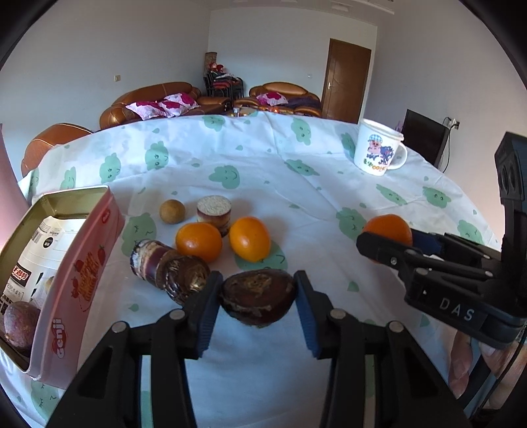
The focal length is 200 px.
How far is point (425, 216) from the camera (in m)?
0.258
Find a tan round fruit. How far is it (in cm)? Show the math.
Location: (171, 210)
Endpoints: (172, 199), (172, 224)
Apparent span = 224 − 199 = 25 px
True span ≈ 2.6 cm
Depth = focal length × true span ÷ apparent span = 200 × 2.6 ÷ 25 = 20.8 cm
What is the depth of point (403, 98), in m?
2.091
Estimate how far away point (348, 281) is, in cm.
16.5
